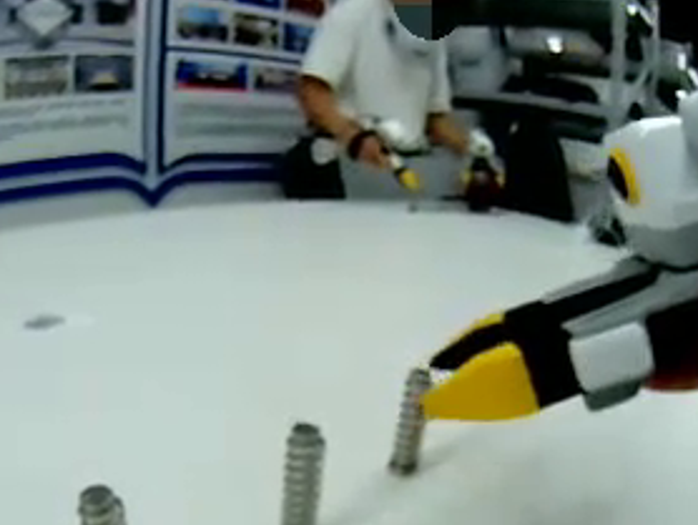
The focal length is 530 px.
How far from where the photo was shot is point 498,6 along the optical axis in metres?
2.496

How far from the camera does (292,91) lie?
268.3cm

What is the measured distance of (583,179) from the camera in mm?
2320

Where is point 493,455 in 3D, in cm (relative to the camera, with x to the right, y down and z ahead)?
(8.9, 11.0, 29.5)

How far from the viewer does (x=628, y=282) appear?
0.237m

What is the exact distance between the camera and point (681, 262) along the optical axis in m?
0.194

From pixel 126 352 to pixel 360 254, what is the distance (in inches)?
17.99

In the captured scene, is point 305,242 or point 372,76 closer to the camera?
point 305,242

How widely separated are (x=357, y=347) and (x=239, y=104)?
90.00 inches

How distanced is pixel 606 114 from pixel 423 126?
0.953 meters

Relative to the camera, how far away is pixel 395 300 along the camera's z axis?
57.9 cm

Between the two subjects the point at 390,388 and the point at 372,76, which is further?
the point at 372,76

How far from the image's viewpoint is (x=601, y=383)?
0.195 m

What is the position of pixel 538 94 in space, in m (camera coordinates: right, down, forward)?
(0.900, -0.833, 2.343)

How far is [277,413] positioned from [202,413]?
4.7cm

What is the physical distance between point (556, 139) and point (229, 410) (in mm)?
2422

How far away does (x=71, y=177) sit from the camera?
201.2 cm

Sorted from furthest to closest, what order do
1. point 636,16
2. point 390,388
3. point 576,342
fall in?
point 636,16 > point 390,388 > point 576,342

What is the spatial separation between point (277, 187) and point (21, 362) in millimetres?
2482

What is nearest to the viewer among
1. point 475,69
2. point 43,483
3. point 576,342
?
point 576,342

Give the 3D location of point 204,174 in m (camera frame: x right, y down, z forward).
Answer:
(-0.667, -0.438, 2.459)

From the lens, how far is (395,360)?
1.375 feet

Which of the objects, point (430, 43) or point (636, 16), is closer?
point (430, 43)
